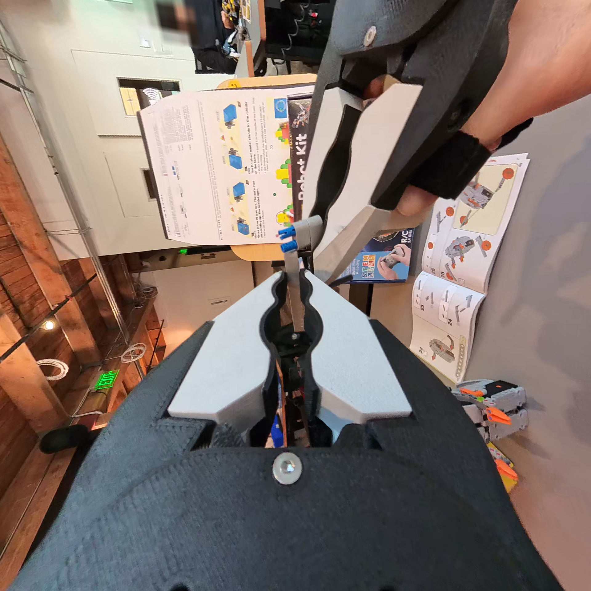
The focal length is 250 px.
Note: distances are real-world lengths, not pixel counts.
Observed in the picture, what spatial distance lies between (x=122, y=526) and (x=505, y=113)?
164 millimetres

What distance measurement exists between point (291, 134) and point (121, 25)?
4.724 meters

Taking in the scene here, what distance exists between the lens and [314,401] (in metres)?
0.072

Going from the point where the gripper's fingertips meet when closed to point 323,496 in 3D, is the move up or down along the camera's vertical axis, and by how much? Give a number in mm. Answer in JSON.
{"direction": "down", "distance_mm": 52}

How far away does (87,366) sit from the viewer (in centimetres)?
405.5

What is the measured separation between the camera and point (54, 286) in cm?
347.7

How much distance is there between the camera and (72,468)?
2.639 meters

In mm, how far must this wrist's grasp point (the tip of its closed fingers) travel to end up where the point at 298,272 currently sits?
7

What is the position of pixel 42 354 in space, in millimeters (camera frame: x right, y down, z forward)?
(-3324, 775, 3260)

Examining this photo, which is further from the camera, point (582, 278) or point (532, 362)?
point (532, 362)

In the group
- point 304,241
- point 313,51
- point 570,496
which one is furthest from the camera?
point 313,51

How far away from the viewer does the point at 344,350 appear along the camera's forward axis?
0.082 m

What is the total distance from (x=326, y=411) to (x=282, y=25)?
2233 mm

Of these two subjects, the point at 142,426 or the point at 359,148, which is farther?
the point at 359,148

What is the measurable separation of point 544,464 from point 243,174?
2.209 feet

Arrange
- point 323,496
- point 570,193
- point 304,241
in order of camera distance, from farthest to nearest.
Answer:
point 570,193, point 304,241, point 323,496

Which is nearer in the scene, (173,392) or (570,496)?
(173,392)

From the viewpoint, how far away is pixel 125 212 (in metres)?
3.941

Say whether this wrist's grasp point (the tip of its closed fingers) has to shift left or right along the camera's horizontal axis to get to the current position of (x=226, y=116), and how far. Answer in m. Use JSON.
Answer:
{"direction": "left", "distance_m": 0.129}

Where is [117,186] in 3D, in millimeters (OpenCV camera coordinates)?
(-2707, -1651, 3763)

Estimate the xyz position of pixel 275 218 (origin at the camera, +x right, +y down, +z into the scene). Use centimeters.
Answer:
(-4.4, -16.9, 54.5)

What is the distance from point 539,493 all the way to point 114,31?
5.284 meters

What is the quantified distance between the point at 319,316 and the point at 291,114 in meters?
0.430

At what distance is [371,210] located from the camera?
10.6 centimetres

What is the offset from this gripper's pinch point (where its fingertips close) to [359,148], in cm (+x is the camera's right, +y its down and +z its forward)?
(2.8, -4.9, -4.6)

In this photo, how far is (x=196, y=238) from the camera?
576 mm

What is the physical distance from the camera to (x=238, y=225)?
0.548 m
